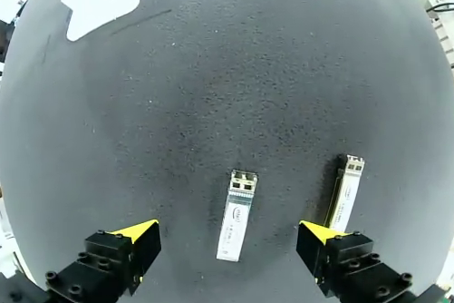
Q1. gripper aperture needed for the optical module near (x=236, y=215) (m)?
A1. approximately 0.014 m

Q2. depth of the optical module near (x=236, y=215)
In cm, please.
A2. approximately 10.4 cm

